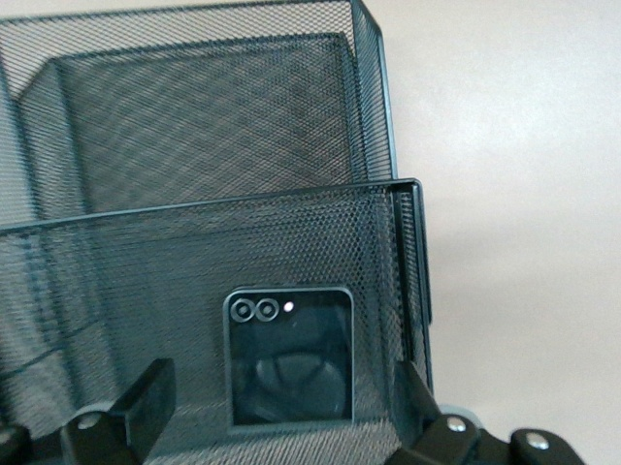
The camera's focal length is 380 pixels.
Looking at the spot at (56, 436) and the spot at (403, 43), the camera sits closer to the spot at (56, 436).
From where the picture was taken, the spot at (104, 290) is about 326 millimeters away.
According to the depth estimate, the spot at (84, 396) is 294 millimeters from the camera.
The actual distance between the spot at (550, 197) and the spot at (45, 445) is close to 416 millimeters.
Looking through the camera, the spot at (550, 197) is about 366 millimeters away.
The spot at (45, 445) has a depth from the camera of 103 millimeters.
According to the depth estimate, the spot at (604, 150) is 366 millimeters from the camera.
